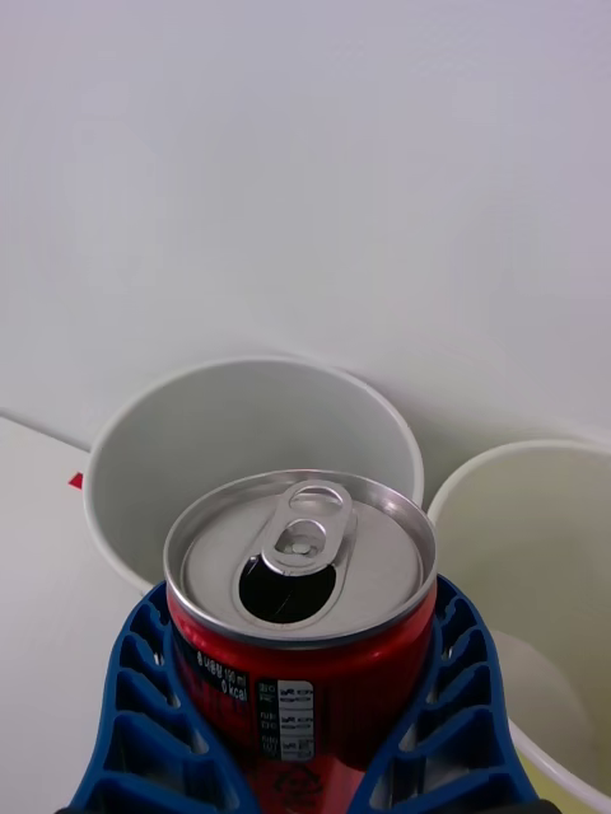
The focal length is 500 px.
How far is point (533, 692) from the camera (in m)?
0.389
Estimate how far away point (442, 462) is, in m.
0.399
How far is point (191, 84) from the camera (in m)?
0.301
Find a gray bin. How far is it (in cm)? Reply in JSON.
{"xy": [217, 445], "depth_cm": 40.7}
